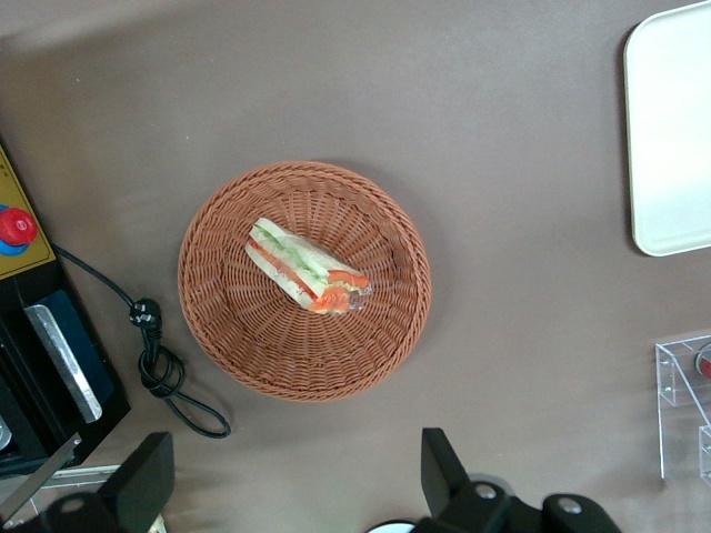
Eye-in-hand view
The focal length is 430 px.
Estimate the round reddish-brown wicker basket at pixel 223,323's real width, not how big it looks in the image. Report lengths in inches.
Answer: ~11.4 inches
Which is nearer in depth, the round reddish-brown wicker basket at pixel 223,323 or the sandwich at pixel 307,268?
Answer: the sandwich
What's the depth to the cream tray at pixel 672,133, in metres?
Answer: ~0.479 metres
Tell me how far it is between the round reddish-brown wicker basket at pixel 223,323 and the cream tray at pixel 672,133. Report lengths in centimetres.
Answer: ~56.8 centimetres
